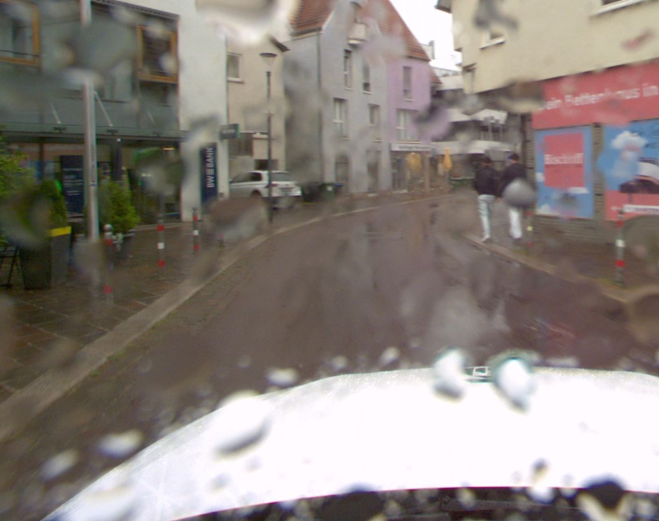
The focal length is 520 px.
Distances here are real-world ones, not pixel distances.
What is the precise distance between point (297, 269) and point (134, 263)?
2927 mm

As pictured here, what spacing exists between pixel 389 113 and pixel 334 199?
8601 mm

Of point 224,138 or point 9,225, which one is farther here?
point 224,138

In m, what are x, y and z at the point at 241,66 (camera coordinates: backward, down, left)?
(-27.71, -9.72, 4.28)

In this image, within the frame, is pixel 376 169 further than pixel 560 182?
Yes

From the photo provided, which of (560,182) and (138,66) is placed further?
(138,66)

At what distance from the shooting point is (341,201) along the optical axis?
87.3ft

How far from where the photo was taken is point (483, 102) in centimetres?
1186

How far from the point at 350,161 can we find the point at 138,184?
13866mm

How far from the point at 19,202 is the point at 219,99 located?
38.0 ft

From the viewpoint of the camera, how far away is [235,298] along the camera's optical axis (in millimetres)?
7072

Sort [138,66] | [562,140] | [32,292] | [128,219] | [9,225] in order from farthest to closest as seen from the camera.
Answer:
[138,66] → [128,219] → [562,140] → [32,292] → [9,225]

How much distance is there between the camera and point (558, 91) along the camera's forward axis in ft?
31.1

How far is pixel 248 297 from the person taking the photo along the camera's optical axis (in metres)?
6.97

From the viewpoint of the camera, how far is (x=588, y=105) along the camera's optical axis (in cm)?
885

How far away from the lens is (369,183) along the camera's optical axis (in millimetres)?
32578

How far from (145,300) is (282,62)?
81.5 ft

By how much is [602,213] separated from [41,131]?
13363 millimetres

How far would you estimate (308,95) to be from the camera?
29.1m

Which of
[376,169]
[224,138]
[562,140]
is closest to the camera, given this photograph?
[562,140]

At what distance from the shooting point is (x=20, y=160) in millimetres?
7008

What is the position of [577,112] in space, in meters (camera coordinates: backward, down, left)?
(-9.13, -2.76, -4.75)

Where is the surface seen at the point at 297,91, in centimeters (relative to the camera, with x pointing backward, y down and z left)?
(-2974, -924, 165)
